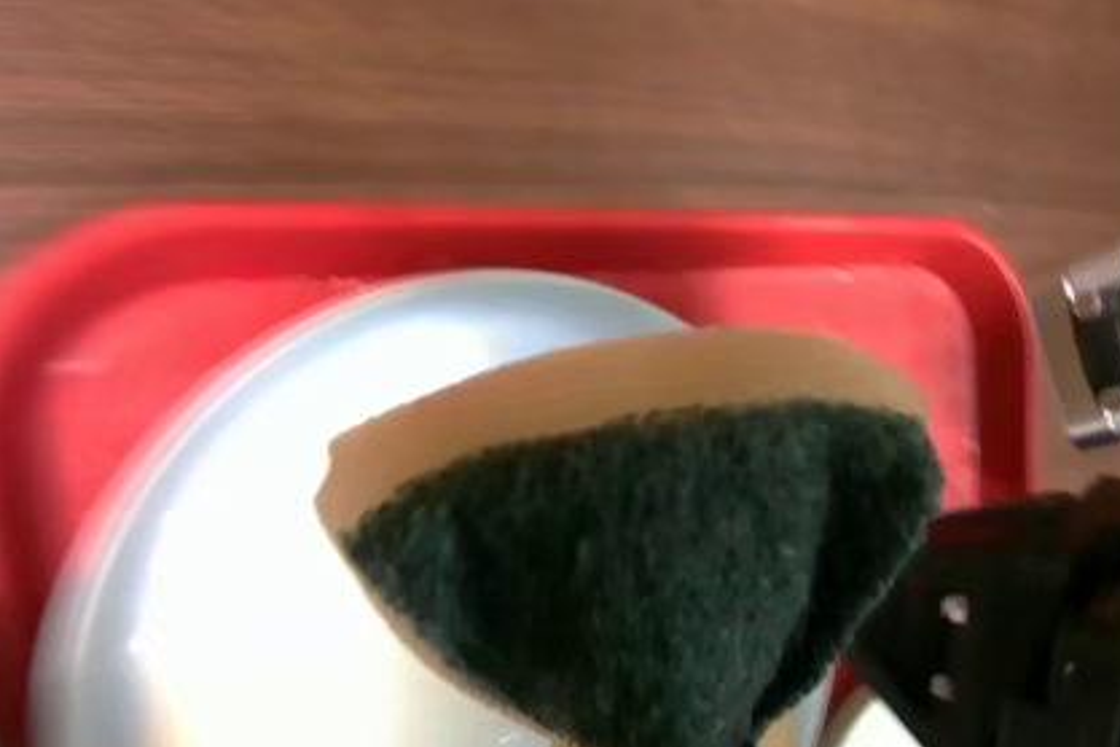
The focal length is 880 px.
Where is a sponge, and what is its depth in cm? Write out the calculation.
Pixel: (632, 517)
Opposite edges: (509, 708), (935, 497)
Apparent size = √((935 - 509)² + (708 - 497)²) = 475 px
Physical size ≈ 4.2 cm
Distance = focal length · physical size / apparent size = 880 · 4.2 / 475 = 7.8 cm
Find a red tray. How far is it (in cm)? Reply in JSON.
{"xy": [111, 321], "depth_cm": 16.7}
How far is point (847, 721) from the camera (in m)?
0.267
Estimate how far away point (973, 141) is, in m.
0.294
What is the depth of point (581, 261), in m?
0.215
